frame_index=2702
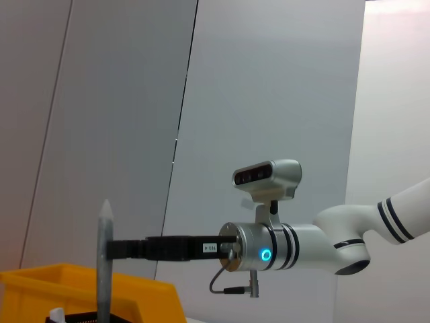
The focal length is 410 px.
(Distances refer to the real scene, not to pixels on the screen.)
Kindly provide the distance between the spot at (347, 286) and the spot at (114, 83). Close to 215.1 cm.
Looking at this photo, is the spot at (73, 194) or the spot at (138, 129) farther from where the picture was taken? The spot at (138, 129) is the more distant one.
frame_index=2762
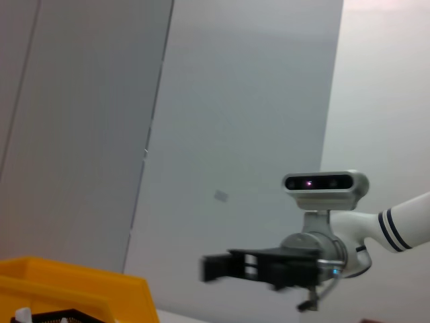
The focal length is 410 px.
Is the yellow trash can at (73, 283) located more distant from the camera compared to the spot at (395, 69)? No
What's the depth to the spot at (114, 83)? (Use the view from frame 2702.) Its depth is about 75.6 cm.
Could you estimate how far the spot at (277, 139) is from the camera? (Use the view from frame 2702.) Somewhere near 91.8 cm.
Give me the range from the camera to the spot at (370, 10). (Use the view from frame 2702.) Maybe 207.5 cm.
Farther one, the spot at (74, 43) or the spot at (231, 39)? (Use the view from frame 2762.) It's the spot at (231, 39).
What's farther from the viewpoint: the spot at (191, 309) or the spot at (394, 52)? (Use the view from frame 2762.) The spot at (394, 52), it's more distant.
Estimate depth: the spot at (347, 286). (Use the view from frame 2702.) It's about 245.2 cm away.
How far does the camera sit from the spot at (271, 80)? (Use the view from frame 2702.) About 94.3 cm from the camera.
